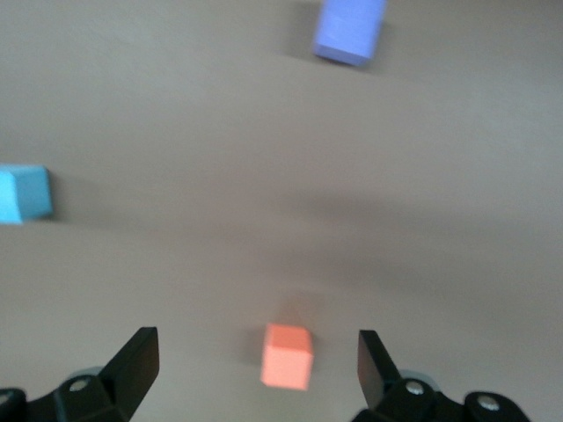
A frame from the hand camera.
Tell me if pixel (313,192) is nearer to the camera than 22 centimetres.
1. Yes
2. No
2. No
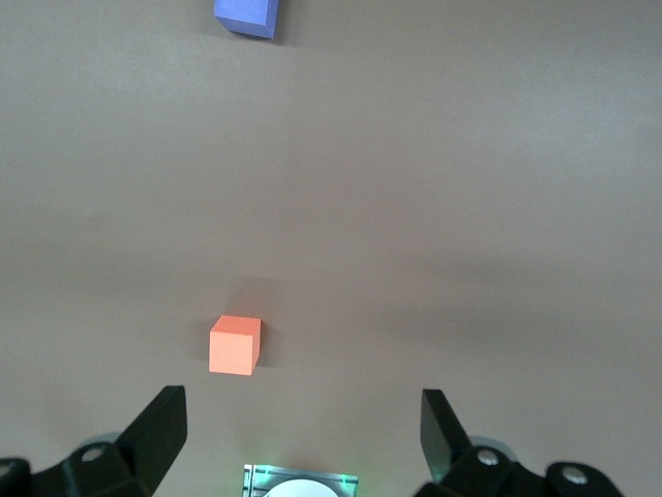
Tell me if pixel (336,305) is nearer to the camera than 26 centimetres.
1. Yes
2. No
2. No
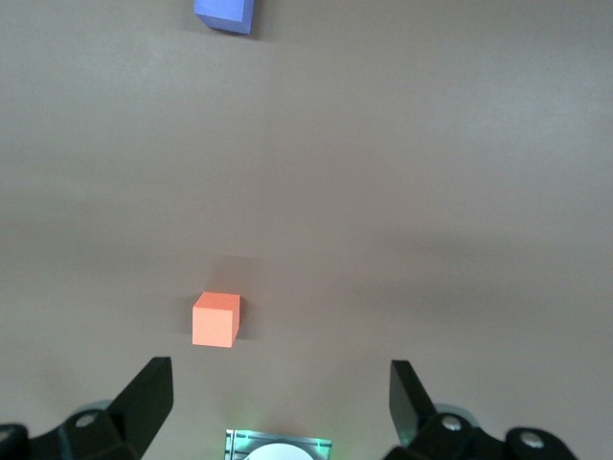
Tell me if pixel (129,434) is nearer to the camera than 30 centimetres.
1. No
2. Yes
2. Yes
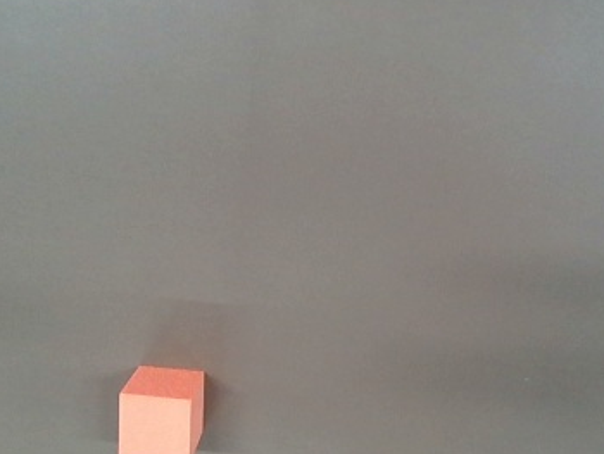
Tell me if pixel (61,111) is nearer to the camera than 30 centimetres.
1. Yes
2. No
2. No
